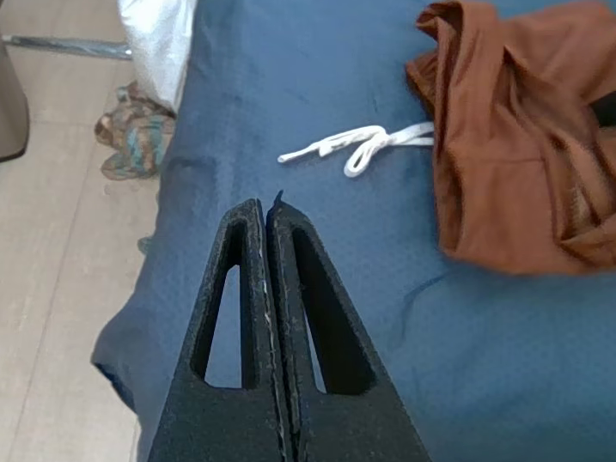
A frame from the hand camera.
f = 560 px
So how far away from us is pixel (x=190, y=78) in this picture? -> 638 mm
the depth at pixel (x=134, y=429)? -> 946 mm
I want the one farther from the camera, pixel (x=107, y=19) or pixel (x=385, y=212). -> pixel (x=107, y=19)
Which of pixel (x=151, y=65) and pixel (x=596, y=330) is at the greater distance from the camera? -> pixel (x=151, y=65)
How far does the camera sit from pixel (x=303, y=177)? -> 516 mm
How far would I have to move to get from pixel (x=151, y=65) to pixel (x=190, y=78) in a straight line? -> 517 mm
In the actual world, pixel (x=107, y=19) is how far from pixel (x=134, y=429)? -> 1087 mm
